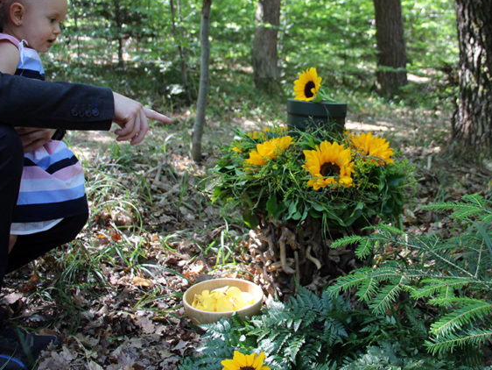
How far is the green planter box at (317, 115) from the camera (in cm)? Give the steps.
Opposite edges: (287, 114), (345, 118)
True span ≈ 27.1 cm
Span in the image = √((345 − 287)² + (118 − 114)²) = 58 px
Focal length ≈ 450 px
Depth = focal length × true span / span in the image = 450 × 27.1 / 58 = 210.3 cm
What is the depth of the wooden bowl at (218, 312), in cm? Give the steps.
Opposite edges: (183, 306), (262, 291)
True span ≈ 34.6 cm
Span in the image = √((262 − 183)² + (306 − 291)²) = 80 px
Depth = focal length × true span / span in the image = 450 × 34.6 / 80 = 194.6 cm
